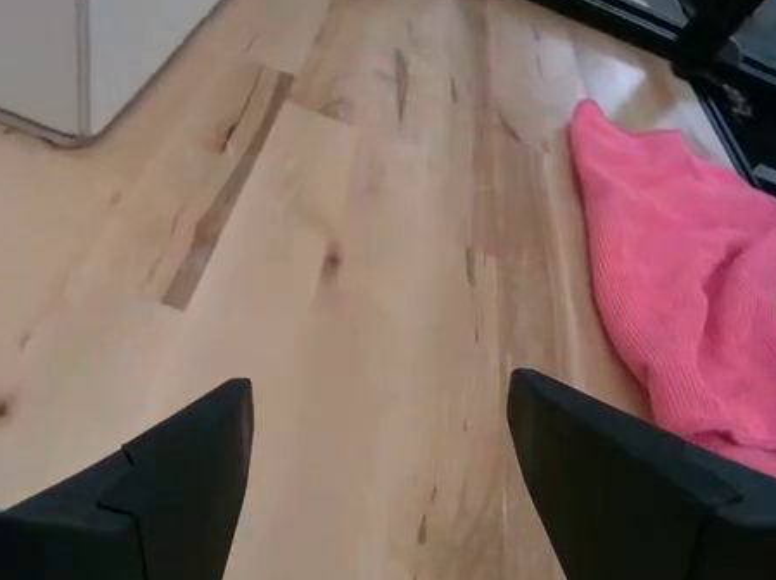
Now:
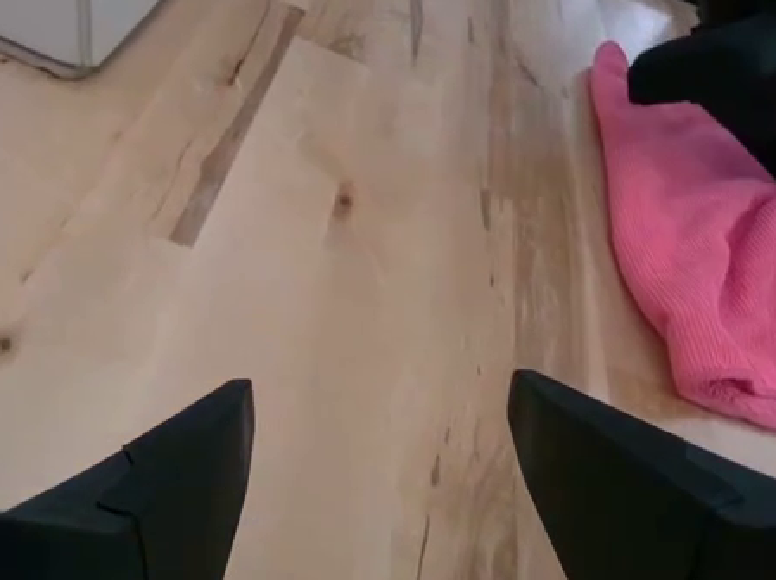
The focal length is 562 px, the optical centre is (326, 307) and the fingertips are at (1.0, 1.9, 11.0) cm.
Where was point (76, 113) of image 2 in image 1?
[75, 180]
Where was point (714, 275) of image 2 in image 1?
[692, 326]
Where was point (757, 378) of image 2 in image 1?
[740, 429]
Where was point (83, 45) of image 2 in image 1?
[82, 117]
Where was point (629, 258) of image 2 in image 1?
[611, 311]
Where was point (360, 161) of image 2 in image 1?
[349, 221]
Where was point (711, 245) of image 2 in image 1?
[688, 296]
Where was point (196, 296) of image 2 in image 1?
[187, 357]
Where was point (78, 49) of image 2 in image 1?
[78, 120]
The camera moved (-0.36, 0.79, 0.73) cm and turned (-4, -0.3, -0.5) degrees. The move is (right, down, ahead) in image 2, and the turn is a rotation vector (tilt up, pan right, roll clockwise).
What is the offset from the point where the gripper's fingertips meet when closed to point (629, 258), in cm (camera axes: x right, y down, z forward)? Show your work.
Same point in image 1: (611, 311)
Lens distortion: small, but there's too little parallax to triangulate reliably
Depth: about 27.9 cm
Right of the camera: about 15.2 cm
Down from the camera: about -2.5 cm
From the fingertips = (right, down, depth) - fingertips = (15.2, -2.5, 27.9) - (1.0, 1.9, 11.0) = (14.2, -4.4, 16.9) cm
Between the fingers? no
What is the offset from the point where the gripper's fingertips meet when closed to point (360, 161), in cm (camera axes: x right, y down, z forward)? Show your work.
Same point in image 1: (349, 221)
Lens distortion: small
With the camera's turn undone = (349, 221) rotated by (4, 0.3, 0.5) degrees = (353, 181)
Disparity in y = 181 - 161 = 20 px
Pixels from centre = 181 - 307 = -126 px
Depth = (focal length * move down - pixels from centre * move ahead) / disparity = (562 * 0.79 - (-126) * 0.73) / 20 = (443.98 - (-91.98)) / 20 = 535.96 / 20 = 26.8 cm
Right of the camera = (x - centre x) * depth / focal length = (360 - 326) * 26.8 / 562 = 1.6 cm
Down from the camera = (y - centre y) * depth / focal length = (161 - 307) * 26.8 / 562 = -7.0 cm
From the fingertips = (right, down, depth) - fingertips = (1.6, -7.0, 26.8) - (1.0, 1.9, 11.0) = (0.6, -8.9, 15.8) cm
Between the fingers? no
